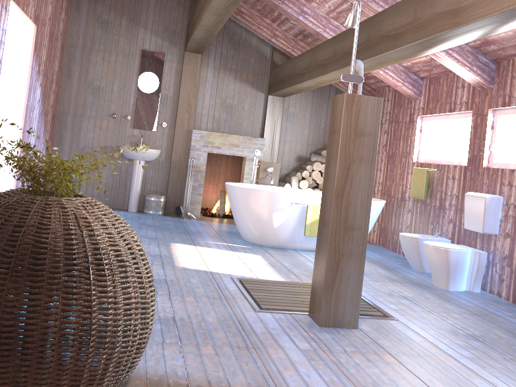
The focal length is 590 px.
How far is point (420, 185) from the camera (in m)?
6.870
